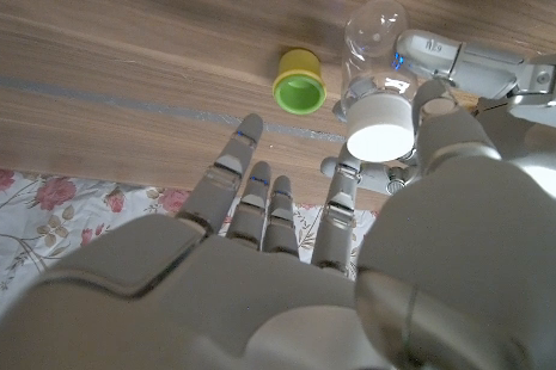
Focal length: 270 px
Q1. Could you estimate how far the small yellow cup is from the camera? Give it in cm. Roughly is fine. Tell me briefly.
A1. 27 centimeters from the camera.

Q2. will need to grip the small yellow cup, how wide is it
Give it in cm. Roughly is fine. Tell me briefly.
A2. Roughly 5 centimeters.

